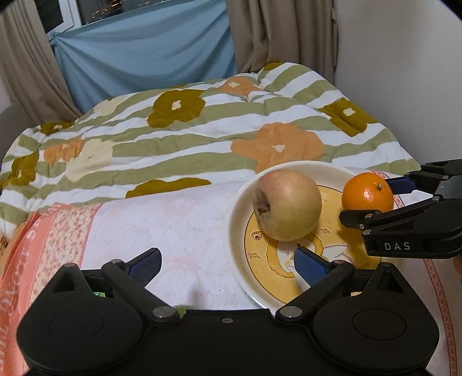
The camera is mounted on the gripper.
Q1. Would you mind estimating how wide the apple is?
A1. Approx. 2.7 in.

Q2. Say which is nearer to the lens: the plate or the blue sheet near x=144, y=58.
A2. The plate.

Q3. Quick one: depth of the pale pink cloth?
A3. Approx. 10.7 in.

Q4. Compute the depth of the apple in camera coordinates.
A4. Approx. 7.4 in.

